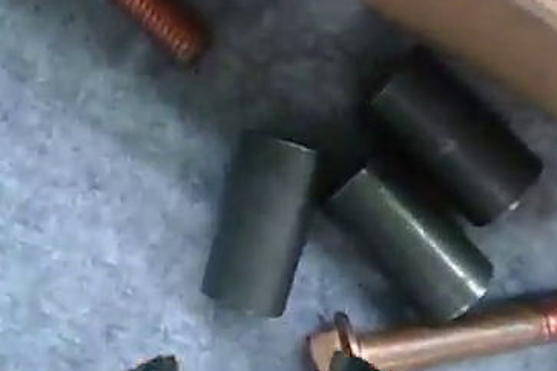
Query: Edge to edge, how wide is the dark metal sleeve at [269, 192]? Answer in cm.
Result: 1.7 cm
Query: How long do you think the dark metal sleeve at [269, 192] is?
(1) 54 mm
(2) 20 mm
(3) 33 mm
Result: 3
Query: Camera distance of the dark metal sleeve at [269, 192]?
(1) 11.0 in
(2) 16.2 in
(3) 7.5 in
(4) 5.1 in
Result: 4
